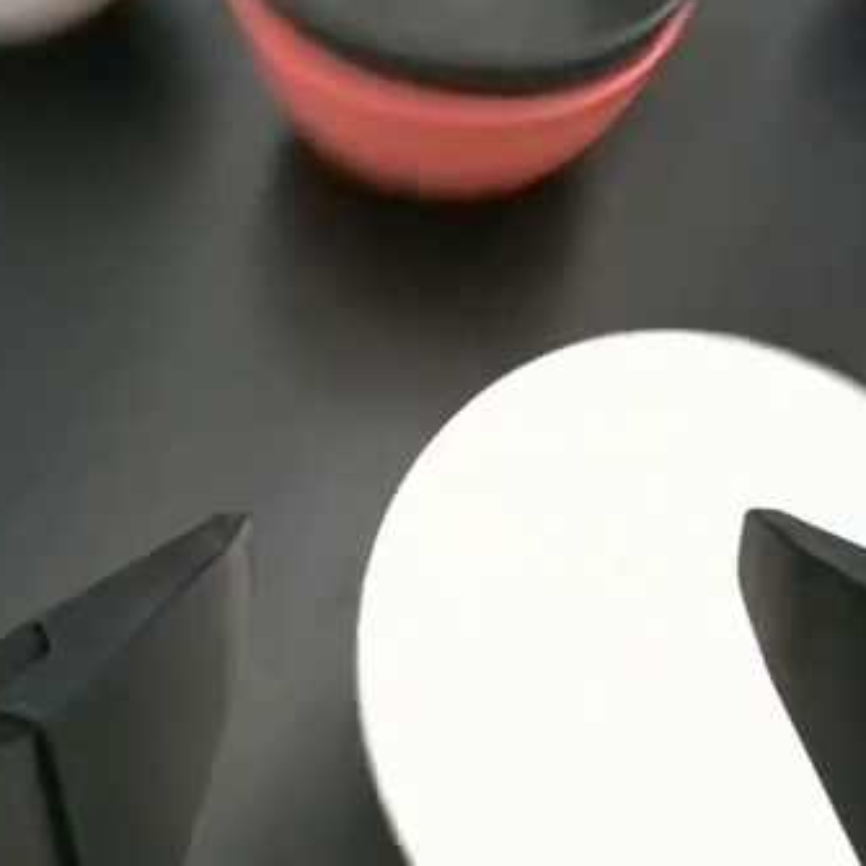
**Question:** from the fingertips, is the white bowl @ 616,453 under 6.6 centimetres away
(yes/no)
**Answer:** no

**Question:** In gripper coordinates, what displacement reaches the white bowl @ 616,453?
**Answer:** 4.0 centimetres to the right, 3.2 centimetres down, 10.9 centimetres forward

